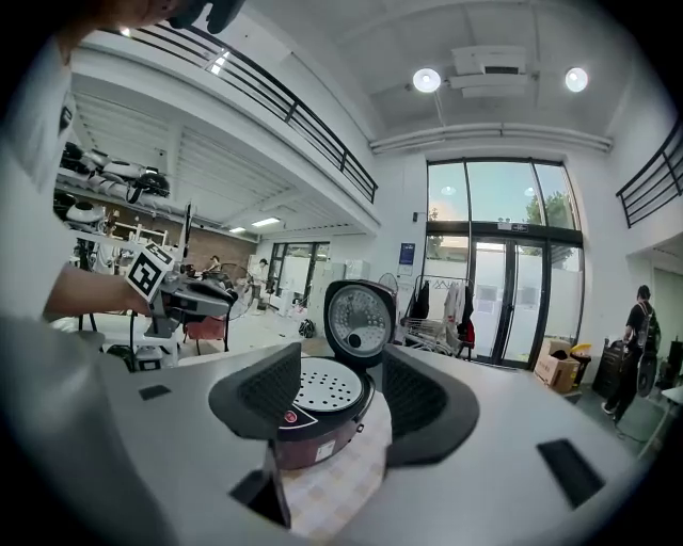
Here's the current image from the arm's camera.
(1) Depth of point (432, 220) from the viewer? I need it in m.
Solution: 3.14 m
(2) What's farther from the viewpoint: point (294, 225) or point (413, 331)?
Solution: point (294, 225)
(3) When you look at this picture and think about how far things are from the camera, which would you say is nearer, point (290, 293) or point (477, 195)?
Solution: point (477, 195)
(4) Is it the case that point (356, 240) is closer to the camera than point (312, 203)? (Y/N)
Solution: N
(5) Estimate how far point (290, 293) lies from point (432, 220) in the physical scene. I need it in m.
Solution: 4.35 m
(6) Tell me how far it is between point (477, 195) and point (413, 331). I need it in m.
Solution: 3.09 m
